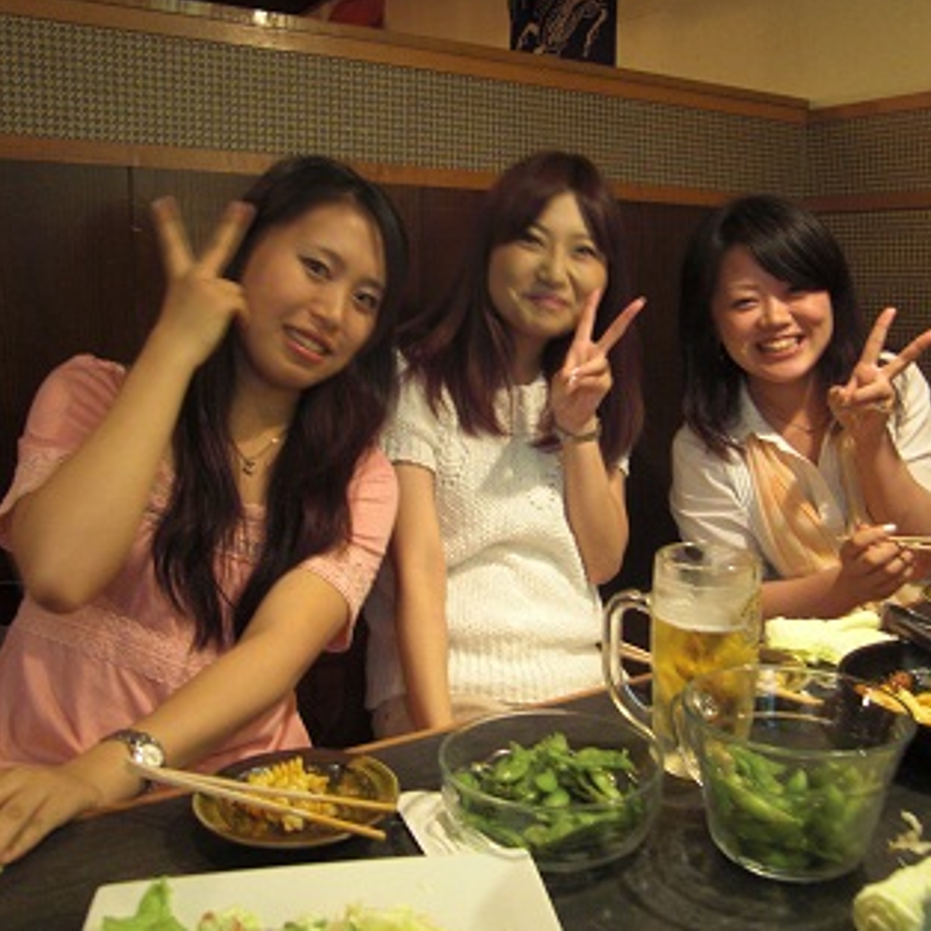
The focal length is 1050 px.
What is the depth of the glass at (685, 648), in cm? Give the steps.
Opposite edges: (681, 542), (681, 776)
Actual size ≈ 18.5 cm
Apparent size = 776 - 542 = 234 px
Distance = focal length × actual size / apparent size = 1050 × 18.5 / 234 = 83.0 cm
